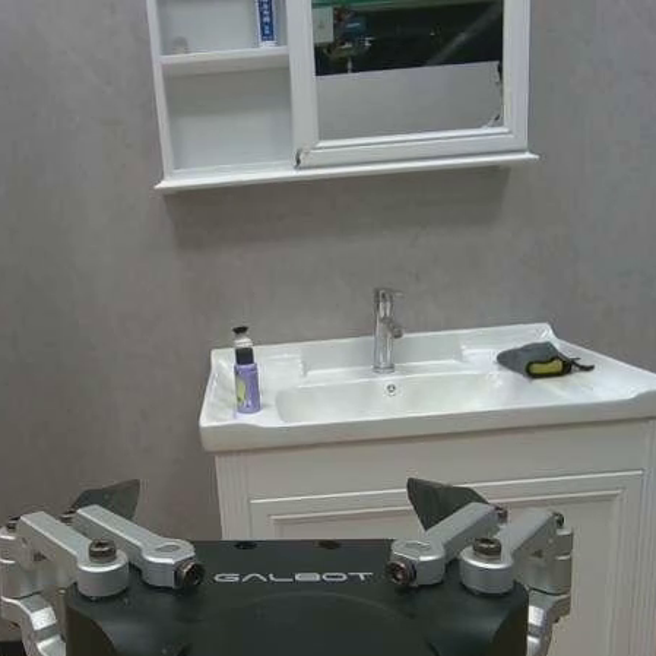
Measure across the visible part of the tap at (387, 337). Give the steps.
Physical span: about 18.8 cm
Edge pixels: (387, 371), (389, 290)
Span in pixels = sqrt((389 - 387)^2 + (371 - 290)^2) = 81 px
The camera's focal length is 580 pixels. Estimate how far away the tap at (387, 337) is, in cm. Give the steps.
Depth = focal length * physical span / span in pixels = 580 * 18.8 / 81 = 134.6 cm
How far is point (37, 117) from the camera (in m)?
1.259
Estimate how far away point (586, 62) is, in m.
1.244
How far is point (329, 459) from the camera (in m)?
0.944
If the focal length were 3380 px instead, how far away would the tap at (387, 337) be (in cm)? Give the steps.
Depth = focal length * physical span / span in pixels = 3380 * 18.8 / 81 = 784.5 cm
